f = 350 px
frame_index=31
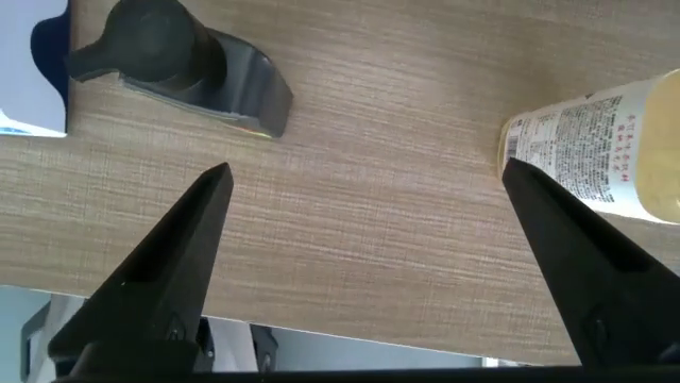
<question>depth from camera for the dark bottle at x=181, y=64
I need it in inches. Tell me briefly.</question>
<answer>It's 4.7 inches away.</answer>
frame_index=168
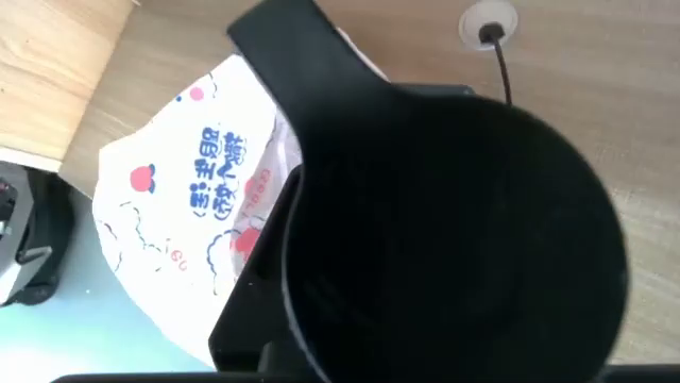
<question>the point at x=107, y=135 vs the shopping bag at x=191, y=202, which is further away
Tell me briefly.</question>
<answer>The point at x=107, y=135 is the farther one.</answer>
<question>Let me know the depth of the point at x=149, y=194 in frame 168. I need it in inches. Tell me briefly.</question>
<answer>That's 14.2 inches.</answer>
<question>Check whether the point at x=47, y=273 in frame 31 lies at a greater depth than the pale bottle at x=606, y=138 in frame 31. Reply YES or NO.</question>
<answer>YES</answer>
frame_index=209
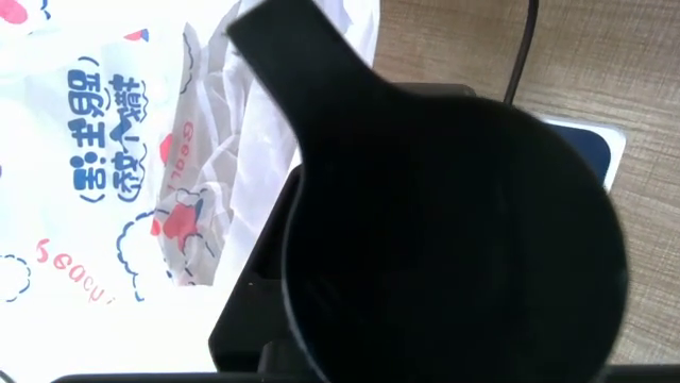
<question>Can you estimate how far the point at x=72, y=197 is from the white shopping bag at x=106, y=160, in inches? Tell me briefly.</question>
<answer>Just about 1.5 inches.</answer>
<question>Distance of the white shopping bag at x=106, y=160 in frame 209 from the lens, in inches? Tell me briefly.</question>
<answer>It's roughly 11.3 inches from the lens.</answer>
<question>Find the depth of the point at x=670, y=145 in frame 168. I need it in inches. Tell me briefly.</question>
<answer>Looks like 10.3 inches.</answer>
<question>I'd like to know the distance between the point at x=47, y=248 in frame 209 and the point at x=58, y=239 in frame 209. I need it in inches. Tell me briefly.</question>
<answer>About 0.4 inches, straight-line.</answer>
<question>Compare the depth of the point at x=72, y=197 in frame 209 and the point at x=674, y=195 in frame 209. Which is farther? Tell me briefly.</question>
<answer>Looks like the point at x=72, y=197 in frame 209.</answer>
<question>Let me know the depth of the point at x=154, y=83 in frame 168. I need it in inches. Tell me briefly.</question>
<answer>I'd say 20.0 inches.</answer>
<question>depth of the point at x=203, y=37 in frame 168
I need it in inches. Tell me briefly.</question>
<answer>Close to 19.4 inches.</answer>
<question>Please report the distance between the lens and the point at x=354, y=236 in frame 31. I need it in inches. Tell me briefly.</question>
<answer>Depth: 10.3 inches.</answer>
